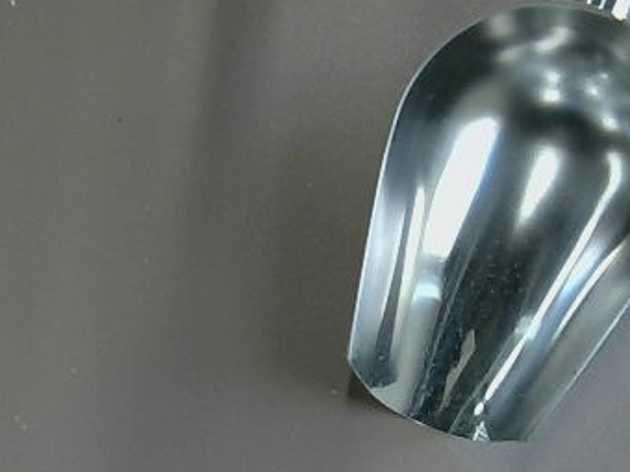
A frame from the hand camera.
[request] How much distance separates the camera from the metal scoop at [530, 228]? Tell me briefly.
[reply] Seen from the camera, the metal scoop at [530, 228] lies at a depth of 11.5 in.
[request] how far is the metal scoop at [530, 228] from point [577, 49] in real life
Tell me briefly.
[reply] The actual distance between point [577, 49] and the metal scoop at [530, 228] is close to 2.4 in.
[request] depth of point [564, 422]
Tell me briefly.
[reply] The camera sees point [564, 422] at a depth of 11.8 in.
[request] Is point [577, 49] further back in the scene than point [204, 80]? Yes or no?
[reply] no
[request] How far apart are point [82, 430] and point [204, 80] in real space, point to point? Tell me briefly.
[reply] A string stretched from point [82, 430] to point [204, 80] would measure 5.5 in.
[request] What's the z-distance of point [553, 215] from the camera? Tell me briefly.
[reply] The z-distance from the camera to point [553, 215] is 11.5 in.
[request] what's the real distance point [553, 215] to point [432, 30]
Tell me briefly.
[reply] From point [553, 215] to point [432, 30] it is 3.4 in.
[request] distance from camera to point [126, 343]? Tell me briefly.
[reply] The depth of point [126, 343] is 12.6 in.
